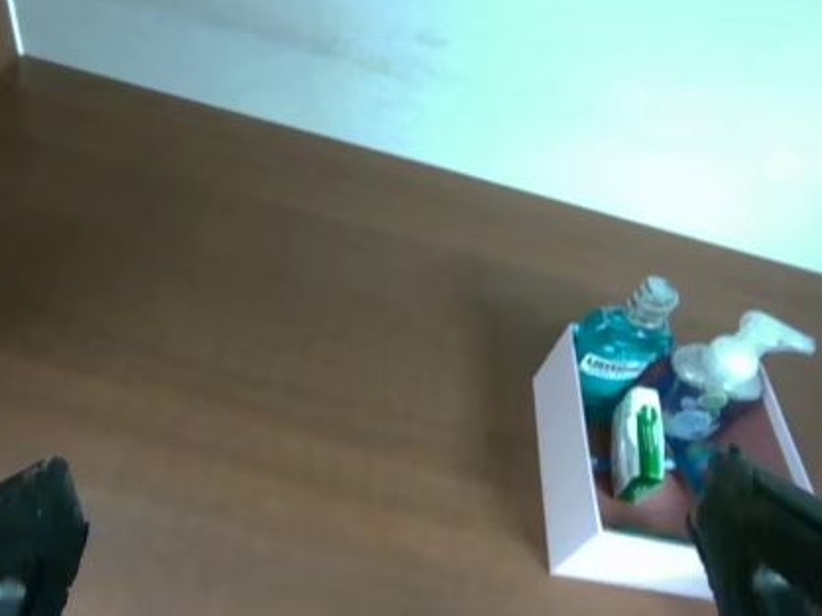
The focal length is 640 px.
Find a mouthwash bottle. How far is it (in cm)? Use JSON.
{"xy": [622, 337], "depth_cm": 53.3}
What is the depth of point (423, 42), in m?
0.738
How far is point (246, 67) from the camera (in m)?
0.796
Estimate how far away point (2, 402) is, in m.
0.513
